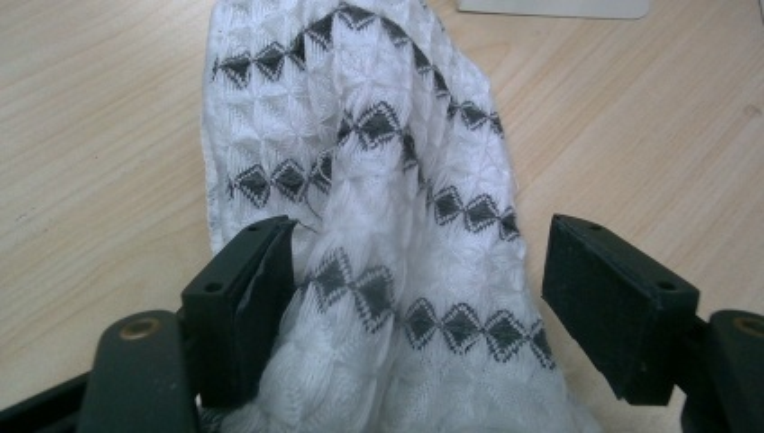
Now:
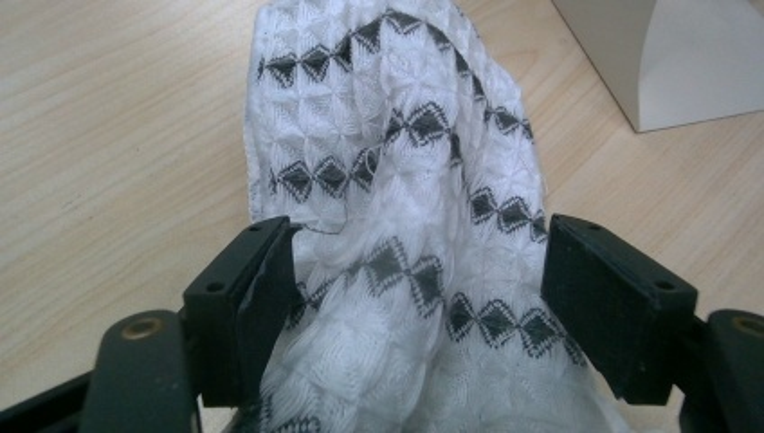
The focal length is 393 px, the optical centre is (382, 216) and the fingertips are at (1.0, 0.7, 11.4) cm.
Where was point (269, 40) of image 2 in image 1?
[223, 38]
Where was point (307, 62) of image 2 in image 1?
[261, 61]
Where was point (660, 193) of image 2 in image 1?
[635, 186]
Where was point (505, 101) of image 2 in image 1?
[473, 95]
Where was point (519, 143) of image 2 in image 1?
[487, 138]
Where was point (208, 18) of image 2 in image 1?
[171, 20]
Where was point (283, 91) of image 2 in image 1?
[239, 92]
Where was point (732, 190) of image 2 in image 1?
[709, 179]
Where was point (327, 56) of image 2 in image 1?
[281, 54]
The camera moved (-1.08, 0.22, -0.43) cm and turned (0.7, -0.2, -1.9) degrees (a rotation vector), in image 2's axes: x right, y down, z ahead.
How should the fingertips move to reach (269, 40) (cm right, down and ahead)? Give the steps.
Same point in image 1: (223, 38)
Lens distortion: small
Corrected for the turn = (223, 38) rotated by (-0.7, 0.2, 1.9) degrees = (231, 39)
Disparity in x = 231 - 269 = -38 px
Pixels from centre = 231 - 382 = -151 px
Depth = (focal length * move right - pixels from centre * move ahead) / disparity = (393 * (-1.08) - (-151) * (-0.43)) / (-38) = (-424.44 - 64.93) / (-38) = -489.37 / (-38) = 12.9 cm
Right of the camera = (x - centre x) * depth / focal length = (269 - 382) * 12.9 / 393 = -3.7 cm
Down from the camera = (y - centre y) * depth / focal length = (40 - 216) * 12.9 / 393 = -5.8 cm
Offset = (right, down, depth) - fingertips = (-3.7, -5.8, 12.9) - (1.0, 0.7, 11.4) = (-4.7, -6.5, 1.5) cm
Between the fingers? no
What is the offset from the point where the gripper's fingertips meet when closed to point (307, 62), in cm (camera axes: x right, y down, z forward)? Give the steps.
Same point in image 1: (261, 61)
Lens distortion: small
Corrected for the turn = (261, 61) rotated by (-0.7, 0.2, 1.9) degrees = (268, 63)
Disparity in x = 268 - 307 = -39 px
Pixels from centre = 268 - 382 = -114 px
Depth = (focal length * move right - pixels from centre * move ahead) / disparity = (393 * (-1.08) - (-114) * (-0.43)) / (-39) = (-424.44 - 49.02) / (-39) = -473.46 / (-39) = 12.1 cm
Right of the camera = (x - centre x) * depth / focal length = (307 - 382) * 12.1 / 393 = -2.3 cm
Down from the camera = (y - centre y) * depth / focal length = (62 - 216) * 12.1 / 393 = -4.7 cm
Offset = (right, down, depth) - fingertips = (-2.3, -4.7, 12.1) - (1.0, 0.7, 11.4) = (-3.3, -5.4, 0.7) cm
Between the fingers? no
